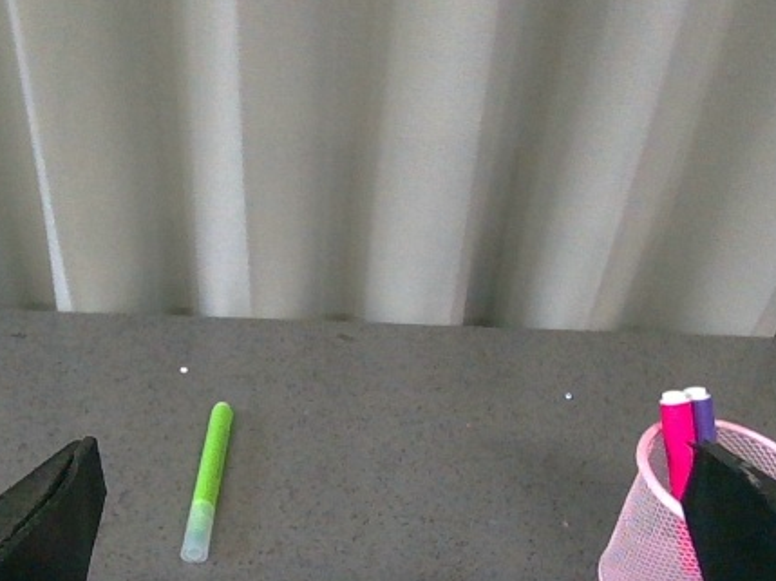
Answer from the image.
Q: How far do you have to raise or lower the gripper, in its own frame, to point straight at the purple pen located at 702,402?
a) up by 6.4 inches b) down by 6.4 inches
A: b) down by 6.4 inches
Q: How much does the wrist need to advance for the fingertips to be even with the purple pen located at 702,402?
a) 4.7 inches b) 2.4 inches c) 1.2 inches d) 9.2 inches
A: d) 9.2 inches
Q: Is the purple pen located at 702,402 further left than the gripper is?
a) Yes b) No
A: b) No
